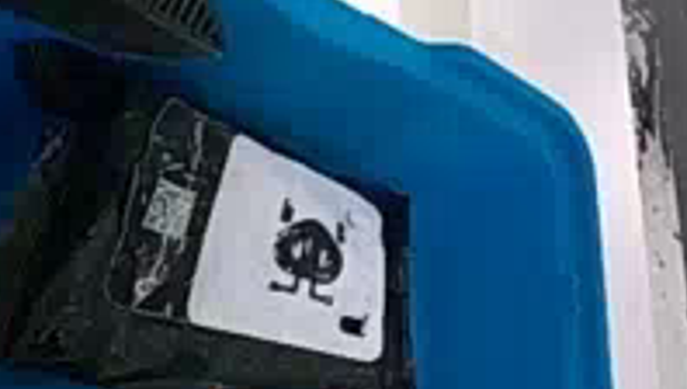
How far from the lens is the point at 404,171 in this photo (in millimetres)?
289

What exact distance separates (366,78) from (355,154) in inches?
1.82

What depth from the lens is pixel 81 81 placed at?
0.668 ft

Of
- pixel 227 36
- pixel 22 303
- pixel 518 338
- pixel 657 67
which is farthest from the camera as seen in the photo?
pixel 657 67

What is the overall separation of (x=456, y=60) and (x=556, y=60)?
0.208 metres

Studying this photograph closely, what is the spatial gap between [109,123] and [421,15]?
0.652ft

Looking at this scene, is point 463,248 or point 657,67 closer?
point 463,248

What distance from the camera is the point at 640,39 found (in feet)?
7.293

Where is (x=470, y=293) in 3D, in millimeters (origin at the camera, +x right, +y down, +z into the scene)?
(49, 38, 284)

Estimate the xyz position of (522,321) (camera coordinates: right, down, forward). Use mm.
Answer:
(65, 46, 267)

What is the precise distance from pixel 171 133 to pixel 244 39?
0.036 meters

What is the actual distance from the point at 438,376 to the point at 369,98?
109 millimetres

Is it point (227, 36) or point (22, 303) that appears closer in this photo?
point (22, 303)

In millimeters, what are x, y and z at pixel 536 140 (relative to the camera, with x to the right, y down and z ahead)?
(71, -20, 272)

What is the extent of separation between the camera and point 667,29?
2.372 metres

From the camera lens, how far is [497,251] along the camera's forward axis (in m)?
0.281

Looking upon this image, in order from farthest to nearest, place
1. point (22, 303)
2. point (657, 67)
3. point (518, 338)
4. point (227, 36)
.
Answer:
1. point (657, 67)
2. point (518, 338)
3. point (227, 36)
4. point (22, 303)

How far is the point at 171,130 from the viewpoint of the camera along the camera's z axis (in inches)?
8.00

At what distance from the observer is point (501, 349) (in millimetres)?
269

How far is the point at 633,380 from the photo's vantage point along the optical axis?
0.400m

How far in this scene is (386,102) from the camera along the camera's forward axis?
25.0 centimetres

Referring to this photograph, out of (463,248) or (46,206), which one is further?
(463,248)

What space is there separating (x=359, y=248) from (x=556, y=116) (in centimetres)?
9.3
